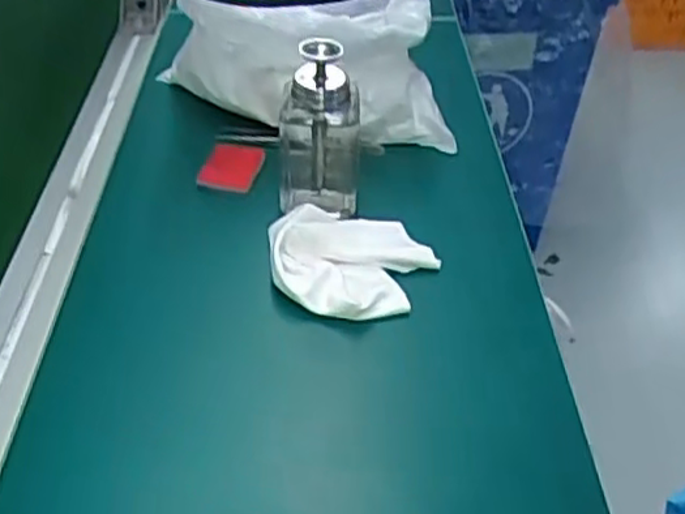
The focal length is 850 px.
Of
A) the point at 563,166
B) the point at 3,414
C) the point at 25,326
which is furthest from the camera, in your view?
the point at 563,166

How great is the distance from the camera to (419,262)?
0.548m

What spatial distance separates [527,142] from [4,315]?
1.089 meters

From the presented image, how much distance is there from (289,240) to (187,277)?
0.222 feet

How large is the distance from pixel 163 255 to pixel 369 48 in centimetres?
21.0

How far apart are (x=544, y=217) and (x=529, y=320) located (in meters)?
1.088

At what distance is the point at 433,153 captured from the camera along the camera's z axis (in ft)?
2.197

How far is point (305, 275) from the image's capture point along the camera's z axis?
0.522 m

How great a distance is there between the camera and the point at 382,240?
560mm

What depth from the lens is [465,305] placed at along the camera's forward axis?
0.536m

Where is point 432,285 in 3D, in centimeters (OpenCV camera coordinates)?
(5.8, 1.8, 54.3)

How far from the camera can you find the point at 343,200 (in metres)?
0.586

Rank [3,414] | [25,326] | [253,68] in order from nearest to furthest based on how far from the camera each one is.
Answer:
[3,414] < [25,326] < [253,68]

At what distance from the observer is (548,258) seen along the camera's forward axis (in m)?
1.743

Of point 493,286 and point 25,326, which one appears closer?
point 25,326

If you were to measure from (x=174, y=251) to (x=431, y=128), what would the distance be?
233 mm

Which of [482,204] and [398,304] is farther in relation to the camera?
[482,204]

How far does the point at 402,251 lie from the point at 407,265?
0.43 inches

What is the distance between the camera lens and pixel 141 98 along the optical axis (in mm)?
680

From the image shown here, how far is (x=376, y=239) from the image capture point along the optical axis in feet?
1.832

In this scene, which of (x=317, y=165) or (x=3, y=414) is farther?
(x=317, y=165)

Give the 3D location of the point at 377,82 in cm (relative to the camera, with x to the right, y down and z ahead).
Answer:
(2.6, -12.8, 62.4)

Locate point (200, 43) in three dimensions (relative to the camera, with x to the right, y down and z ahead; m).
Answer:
(-0.104, -0.156, 0.624)
